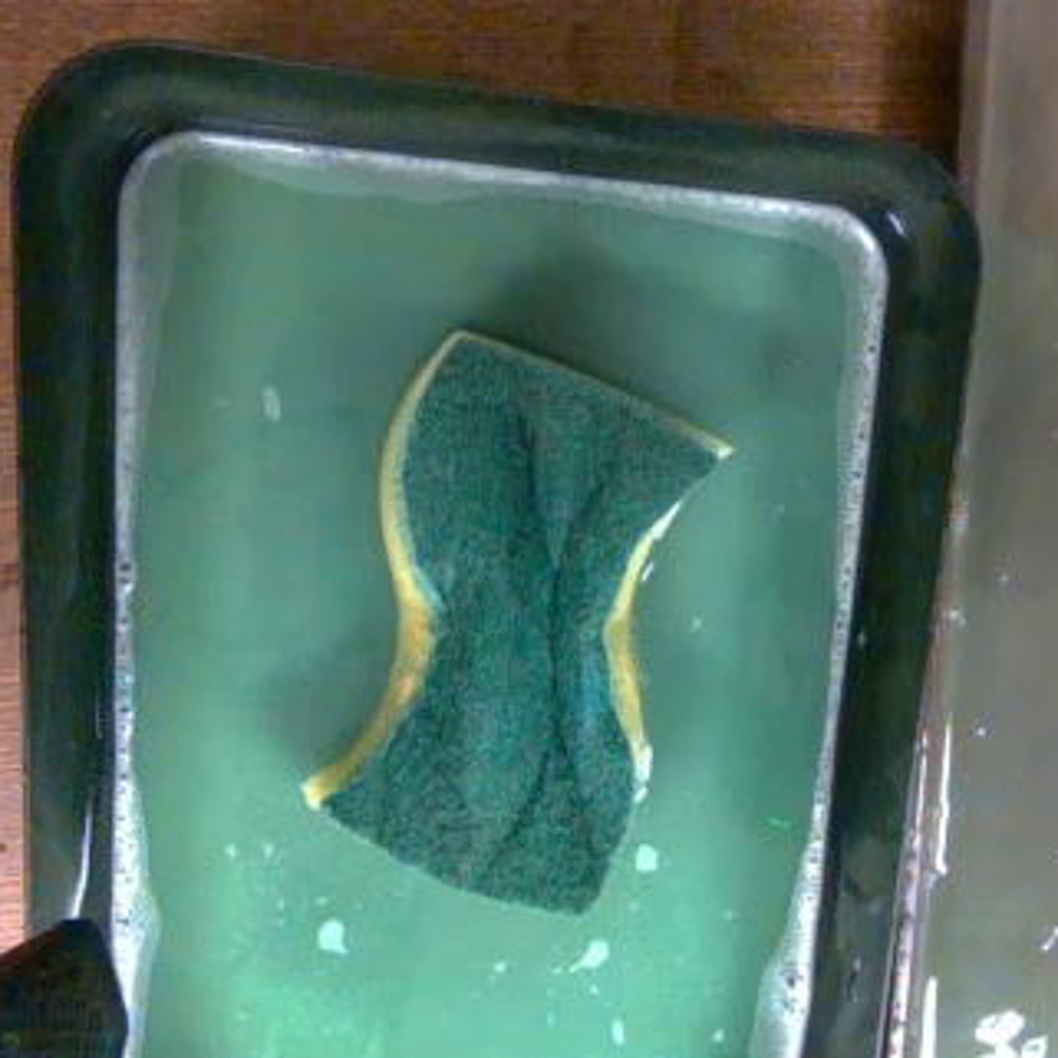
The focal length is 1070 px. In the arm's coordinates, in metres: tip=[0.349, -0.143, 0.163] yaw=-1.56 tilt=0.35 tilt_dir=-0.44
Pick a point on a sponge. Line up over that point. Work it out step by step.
Sponge: at (515, 627)
Where the gripper would land: (549, 653)
Offset right in the picture ≈ -0.008 m
Offset up in the picture ≈ 0.006 m
Picture right, in the arm's axes = (cos(yaw), sin(yaw)) = (cos(-1.56), sin(-1.56)) = (0.011, -1.000)
Picture up, in the arm's axes = (-sin(yaw), cos(yaw)) = (1.000, 0.011)
Move = offset right * picture right + offset up * picture up = -0.008 * (0.011, -1.000) + 0.006 * (1.000, 0.011) = (0.006, 0.008) m
Goal = tip + move = (0.349, -0.143) + (0.006, 0.008) = (0.355, -0.135) m
Distance to move = sqrt(0.006^2 + 0.008^2) = 0.010 m
Lined up already (within 0.02 m)? 0.010 < 0.02, so yes
